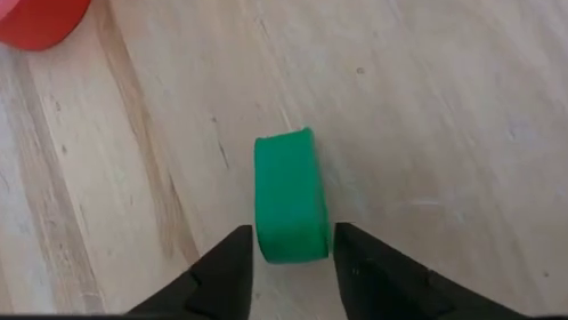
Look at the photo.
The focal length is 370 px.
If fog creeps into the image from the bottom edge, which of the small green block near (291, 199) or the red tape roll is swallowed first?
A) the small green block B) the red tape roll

A

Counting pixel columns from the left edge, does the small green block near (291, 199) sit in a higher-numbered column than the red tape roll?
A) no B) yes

B

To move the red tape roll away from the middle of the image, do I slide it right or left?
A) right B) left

B

